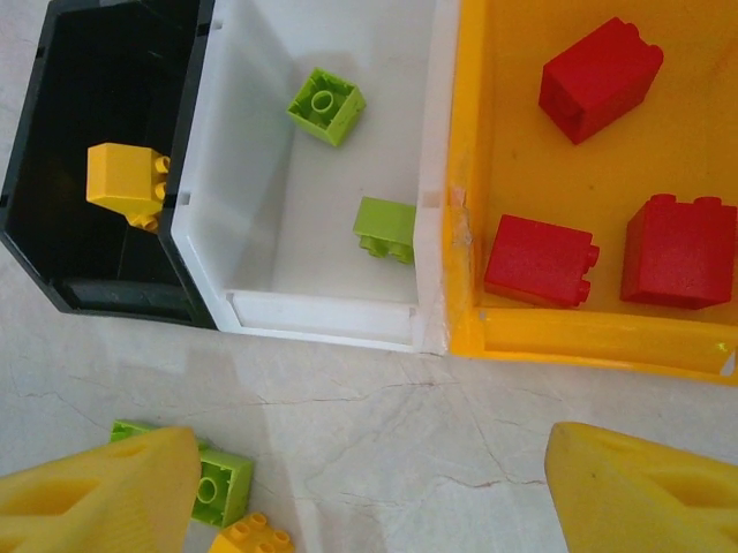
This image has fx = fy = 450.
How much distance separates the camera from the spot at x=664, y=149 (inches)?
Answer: Looks like 8.5 in.
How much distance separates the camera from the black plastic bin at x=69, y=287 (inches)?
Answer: Looks like 10.5 in.
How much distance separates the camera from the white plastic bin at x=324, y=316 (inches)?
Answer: Looks like 8.4 in.
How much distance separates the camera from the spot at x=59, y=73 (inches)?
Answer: Looks like 10.3 in.
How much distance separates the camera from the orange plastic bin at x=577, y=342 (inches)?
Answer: Looks like 7.1 in.
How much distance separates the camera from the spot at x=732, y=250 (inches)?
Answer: Looks like 6.8 in.
